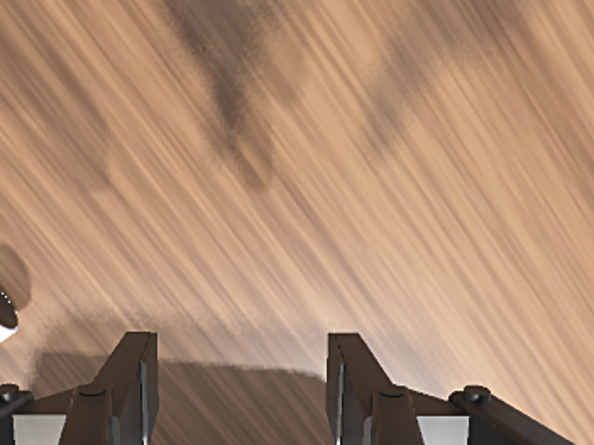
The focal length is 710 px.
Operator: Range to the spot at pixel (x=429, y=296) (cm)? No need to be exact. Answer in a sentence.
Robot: In camera coordinates, the spot at pixel (x=429, y=296) has a depth of 23 centimeters.
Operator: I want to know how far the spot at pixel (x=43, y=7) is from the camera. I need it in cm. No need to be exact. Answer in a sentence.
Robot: Along the camera's viewing axis, the spot at pixel (x=43, y=7) is 20 centimeters out.
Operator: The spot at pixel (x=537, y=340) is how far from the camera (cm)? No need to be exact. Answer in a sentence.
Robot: The camera is separated from the spot at pixel (x=537, y=340) by 24 centimeters.
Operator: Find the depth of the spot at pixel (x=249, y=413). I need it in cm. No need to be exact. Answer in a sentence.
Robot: The spot at pixel (x=249, y=413) lies at roughly 23 centimeters from the camera.
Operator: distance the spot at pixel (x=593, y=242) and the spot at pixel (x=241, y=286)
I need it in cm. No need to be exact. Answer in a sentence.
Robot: The straight-line distance between the spot at pixel (x=593, y=242) and the spot at pixel (x=241, y=286) is 11 centimeters.
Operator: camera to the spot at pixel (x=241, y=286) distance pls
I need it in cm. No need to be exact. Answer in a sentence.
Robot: The spot at pixel (x=241, y=286) appears at a camera distance of 22 centimeters.
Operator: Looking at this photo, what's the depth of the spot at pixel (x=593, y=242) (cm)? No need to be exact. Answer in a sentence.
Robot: The estimated depth of the spot at pixel (x=593, y=242) from the camera is 23 centimeters.
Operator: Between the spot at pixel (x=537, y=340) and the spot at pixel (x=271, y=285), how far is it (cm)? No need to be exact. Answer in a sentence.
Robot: The 3D distance between the spot at pixel (x=271, y=285) and the spot at pixel (x=537, y=340) comes to 9 centimeters.
